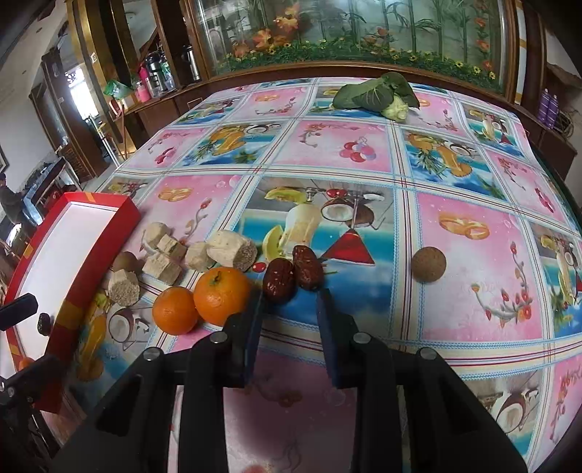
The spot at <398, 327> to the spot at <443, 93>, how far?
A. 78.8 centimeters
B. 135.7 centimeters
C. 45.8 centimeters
C.
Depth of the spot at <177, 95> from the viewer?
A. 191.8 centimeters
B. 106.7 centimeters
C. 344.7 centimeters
B.
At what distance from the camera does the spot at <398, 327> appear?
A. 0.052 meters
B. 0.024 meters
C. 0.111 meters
C.
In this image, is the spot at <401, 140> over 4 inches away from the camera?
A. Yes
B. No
A.
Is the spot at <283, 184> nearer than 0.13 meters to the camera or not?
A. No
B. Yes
A.
